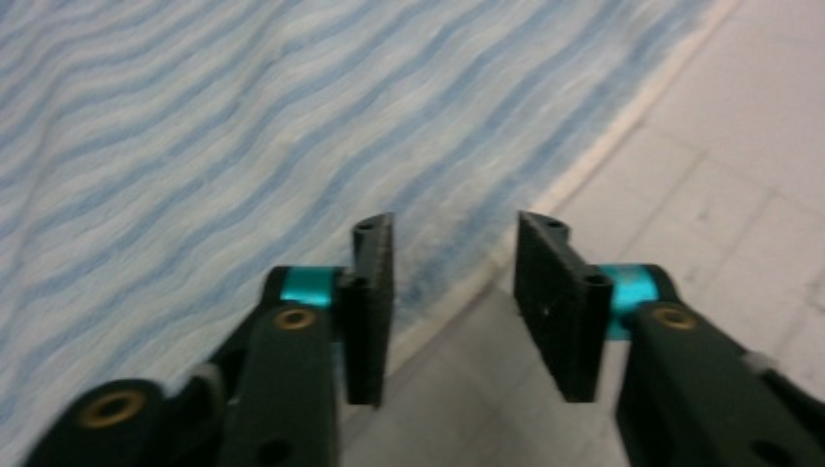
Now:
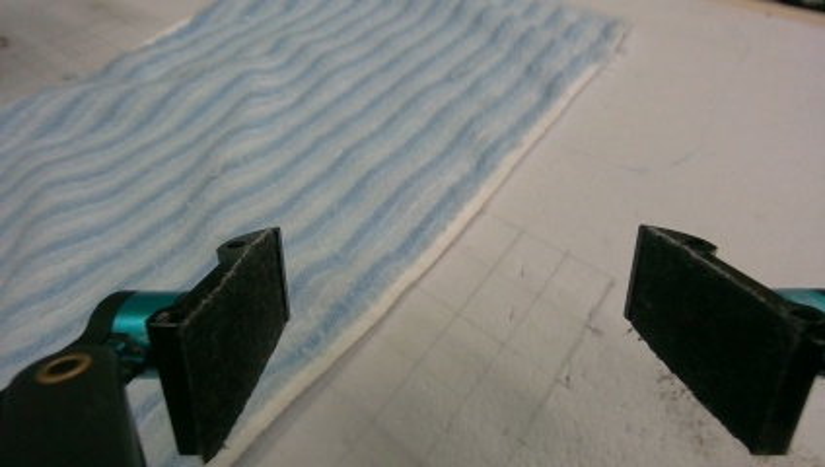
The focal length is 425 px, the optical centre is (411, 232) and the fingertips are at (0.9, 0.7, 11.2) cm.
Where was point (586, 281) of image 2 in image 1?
[804, 234]
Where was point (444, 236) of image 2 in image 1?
[589, 155]
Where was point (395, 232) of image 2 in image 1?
[519, 146]
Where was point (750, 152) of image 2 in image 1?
out of view
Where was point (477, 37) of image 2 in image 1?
out of view
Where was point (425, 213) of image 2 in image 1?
[561, 120]
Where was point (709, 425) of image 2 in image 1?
out of view
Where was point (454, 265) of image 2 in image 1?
[603, 198]
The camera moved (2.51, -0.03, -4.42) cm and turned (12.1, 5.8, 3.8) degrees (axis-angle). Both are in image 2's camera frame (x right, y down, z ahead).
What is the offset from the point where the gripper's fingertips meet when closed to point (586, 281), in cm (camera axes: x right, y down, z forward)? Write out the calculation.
In image 1: (804, 234)
Lens distortion: small
With the camera's turn undone = (804, 234) rotated by (-12.1, -5.8, -3.8) degrees = (738, 298)
Disparity in x = 738 − 586 = 152 px
Pixels from centre = 738 − 411 = 327 px
Depth = (focal length × move right − pixels from centre × move ahead) / disparity = (425 × 2.51 − 327 × (-4.42)) / 152 = (1066.75 − (-1445.34)) / 152 = 2512.09 / 152 = 16.5 cm
Right of the camera = (x − centre x) × depth / focal length = (586 − 411) × 16.5 / 425 = 6.8 cm
Down from the camera = (y − centre y) × depth / focal length = (281 − 232) × 16.5 / 425 = 1.9 cm
From the fingertips = (right, down, depth) − fingertips = (6.8, 1.9, 16.5) − (0.9, 0.7, 11.2) = (5.9, 1.2, 5.3) cm
Between the fingers? no
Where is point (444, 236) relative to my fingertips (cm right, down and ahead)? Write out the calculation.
In image 1: (589, 155)
Lens distortion: small
With the camera's turn undone = (589, 155) rotated by (-12.1, -5.8, -3.8) degrees = (535, 237)
Disparity in x = 535 − 444 = 91 px
Pixels from centre = 535 − 411 = 124 px
Depth = (focal length × move right − pixels from centre × move ahead) / disparity = (425 × 2.51 − 124 × (-4.42)) / 91 = (1066.75 − (-548.08)) / 91 = 1614.83 / 91 = 17.7 cm
Right of the camera = (x − centre x) × depth / focal length = (444 − 411) × 17.7 / 425 = 1.4 cm
Down from the camera = (y − centre y) × depth / focal length = (236 − 232) × 17.7 / 425 = 0.2 cm
From the fingertips = (right, down, depth) − fingertips = (1.4, 0.2, 17.7) − (0.9, 0.7, 11.2) = (0.5, -0.5, 6.5) cm
Between the fingers? no
